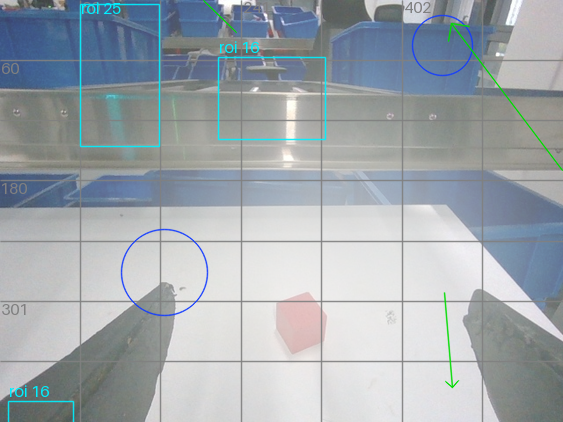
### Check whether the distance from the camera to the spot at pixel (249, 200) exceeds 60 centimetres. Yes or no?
yes

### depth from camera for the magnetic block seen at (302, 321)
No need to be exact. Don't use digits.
thirty-one centimetres

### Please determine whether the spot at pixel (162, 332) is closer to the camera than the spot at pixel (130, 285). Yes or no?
yes

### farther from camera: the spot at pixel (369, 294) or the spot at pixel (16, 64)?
the spot at pixel (16, 64)

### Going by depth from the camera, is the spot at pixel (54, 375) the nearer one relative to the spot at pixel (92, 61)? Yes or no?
yes

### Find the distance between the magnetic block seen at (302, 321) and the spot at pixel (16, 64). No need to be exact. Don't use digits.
ninety-eight centimetres

